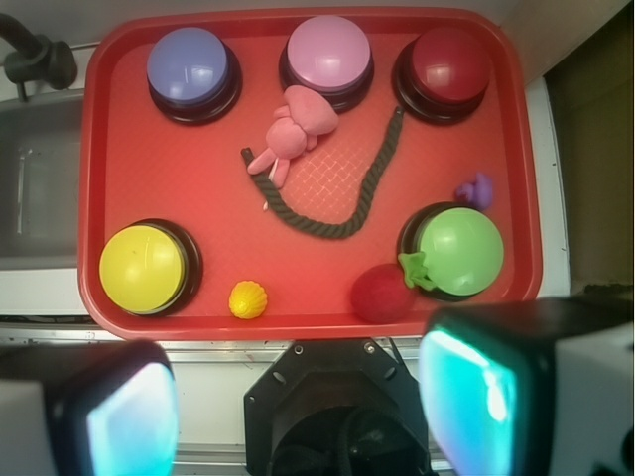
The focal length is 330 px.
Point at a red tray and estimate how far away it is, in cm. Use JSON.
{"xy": [298, 311], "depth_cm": 28.5}
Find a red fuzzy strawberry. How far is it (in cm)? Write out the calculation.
Pixel: (382, 292)
Edges: (366, 272), (395, 322)
Apparent span = √((395 - 366)² + (322 - 272)²) = 58 px
Actual span ≈ 4.5 cm
Depth = focal length × actual span / apparent span = 330 × 4.5 / 58 = 25.6 cm
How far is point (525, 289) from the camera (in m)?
0.284
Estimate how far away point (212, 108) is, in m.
0.284
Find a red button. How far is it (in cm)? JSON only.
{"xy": [448, 60], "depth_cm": 26.6}
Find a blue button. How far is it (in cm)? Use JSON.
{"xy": [190, 62], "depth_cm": 26.4}
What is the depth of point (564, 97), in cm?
30.3
